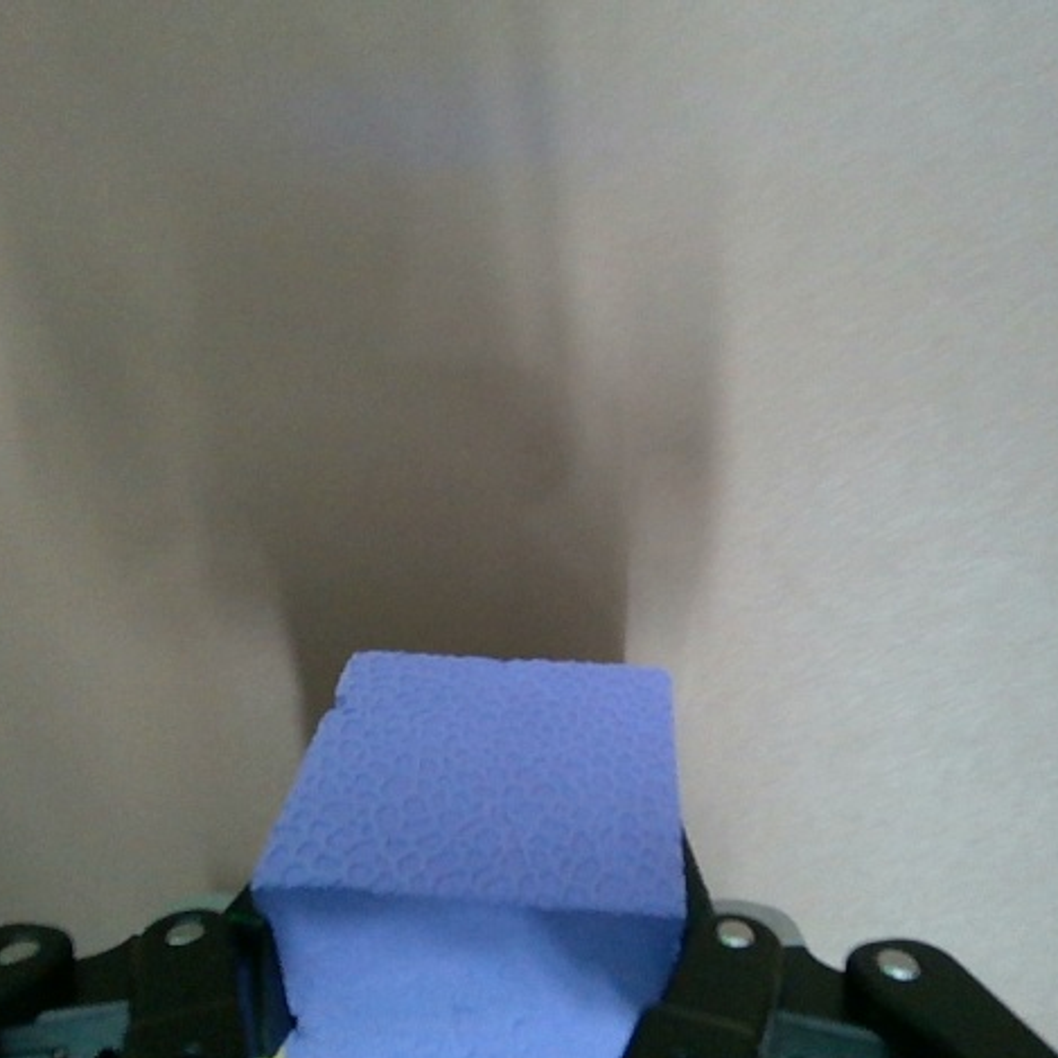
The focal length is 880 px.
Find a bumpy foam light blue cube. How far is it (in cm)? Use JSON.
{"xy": [468, 880], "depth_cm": 11.0}
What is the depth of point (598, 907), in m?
0.107
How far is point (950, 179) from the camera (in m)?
0.152
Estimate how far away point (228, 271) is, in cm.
17.3
